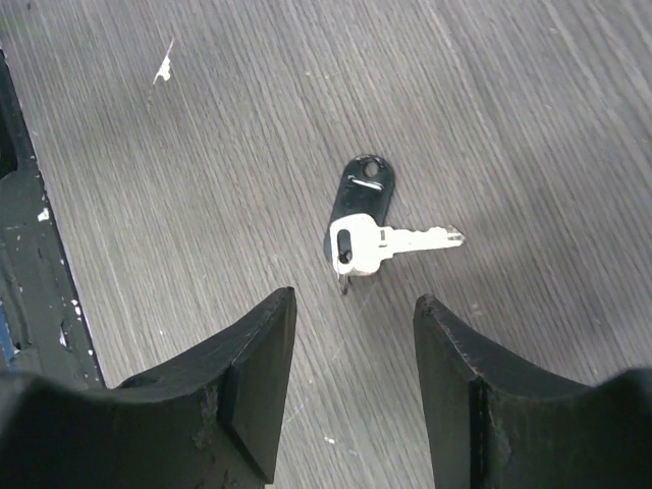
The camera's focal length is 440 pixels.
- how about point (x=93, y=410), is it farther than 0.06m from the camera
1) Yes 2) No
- 2) No
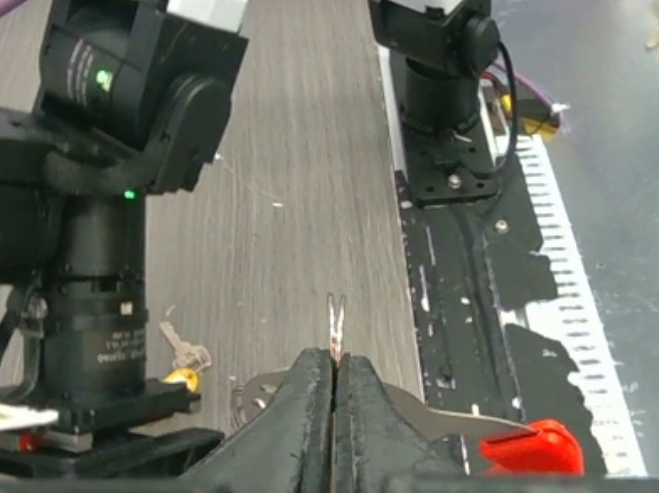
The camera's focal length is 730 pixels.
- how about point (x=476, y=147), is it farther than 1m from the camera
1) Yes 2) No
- 2) No
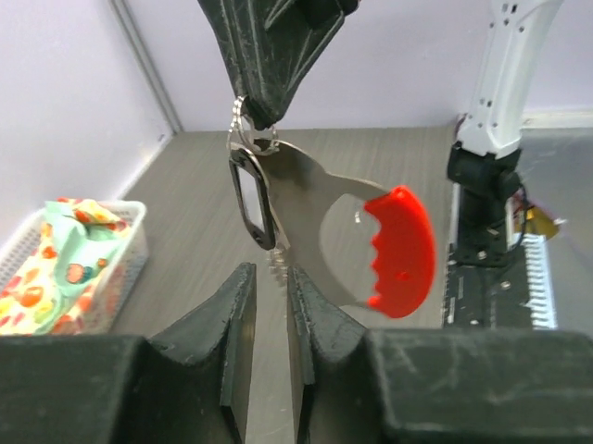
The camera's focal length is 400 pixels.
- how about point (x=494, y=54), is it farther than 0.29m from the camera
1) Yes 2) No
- 1) Yes
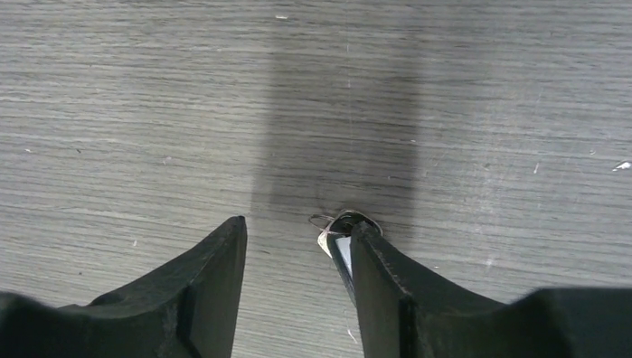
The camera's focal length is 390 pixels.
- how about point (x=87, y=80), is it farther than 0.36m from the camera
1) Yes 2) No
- 2) No
